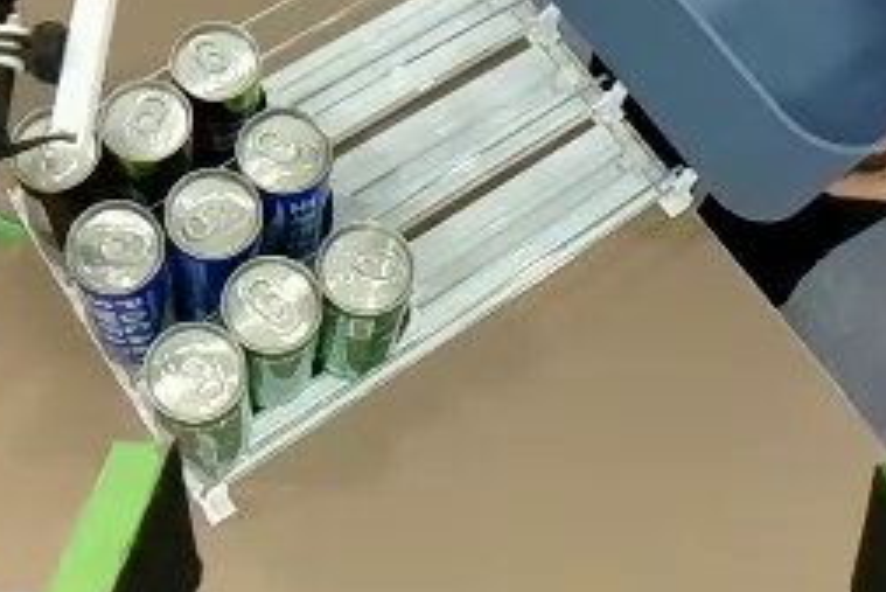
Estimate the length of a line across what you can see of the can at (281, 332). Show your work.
Real size ~ 4.4 cm
Edges: (229, 332), (316, 332)
Apparent size = 316 - 229 = 87 px
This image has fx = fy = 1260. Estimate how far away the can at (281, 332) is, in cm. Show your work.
Depth = focal length * real size / apparent size = 1260 * 4.4 / 87 = 63.7 cm
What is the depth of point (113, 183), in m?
0.693
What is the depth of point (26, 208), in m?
0.748
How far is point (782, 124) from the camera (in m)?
0.542
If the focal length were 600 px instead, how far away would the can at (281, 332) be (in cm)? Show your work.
Depth = focal length * real size / apparent size = 600 * 4.4 / 87 = 30.3 cm
